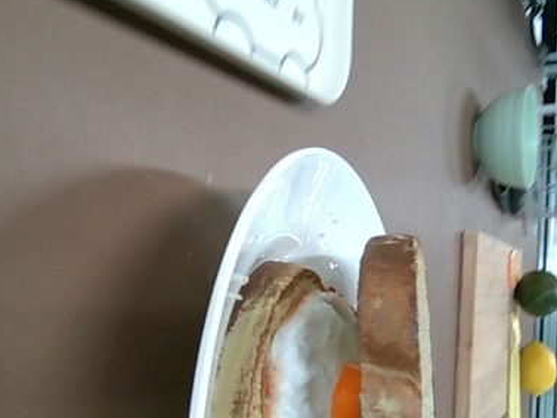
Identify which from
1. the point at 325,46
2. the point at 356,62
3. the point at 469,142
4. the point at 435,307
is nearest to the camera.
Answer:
the point at 325,46

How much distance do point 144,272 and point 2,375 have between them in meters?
0.065

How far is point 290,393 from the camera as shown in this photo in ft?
0.569

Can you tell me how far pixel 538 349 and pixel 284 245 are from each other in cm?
87.1

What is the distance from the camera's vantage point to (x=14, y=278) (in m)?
0.162

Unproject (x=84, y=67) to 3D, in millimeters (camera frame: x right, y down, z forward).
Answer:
(-64, -47, 188)

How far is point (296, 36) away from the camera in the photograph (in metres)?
0.305

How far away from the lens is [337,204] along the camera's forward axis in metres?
0.238

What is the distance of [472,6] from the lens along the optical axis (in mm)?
691

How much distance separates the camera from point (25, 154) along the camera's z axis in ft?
0.548

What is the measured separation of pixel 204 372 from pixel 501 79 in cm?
82.3

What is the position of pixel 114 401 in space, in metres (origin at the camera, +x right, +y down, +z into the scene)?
(-0.058, 0.068, 0.195)

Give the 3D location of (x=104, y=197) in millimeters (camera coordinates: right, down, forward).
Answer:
(-60, -4, 194)

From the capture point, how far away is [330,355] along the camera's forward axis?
189 millimetres

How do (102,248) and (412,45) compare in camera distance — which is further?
(412,45)

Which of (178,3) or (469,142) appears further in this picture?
(469,142)

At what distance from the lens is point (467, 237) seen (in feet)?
2.164

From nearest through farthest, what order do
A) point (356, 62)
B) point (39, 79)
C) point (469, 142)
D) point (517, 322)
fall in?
point (39, 79)
point (356, 62)
point (469, 142)
point (517, 322)

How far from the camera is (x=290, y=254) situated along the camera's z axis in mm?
216

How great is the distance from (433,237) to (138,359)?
400 mm

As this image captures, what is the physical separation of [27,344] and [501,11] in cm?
86.2

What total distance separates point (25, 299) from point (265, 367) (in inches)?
2.96

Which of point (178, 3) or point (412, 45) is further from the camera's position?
point (412, 45)
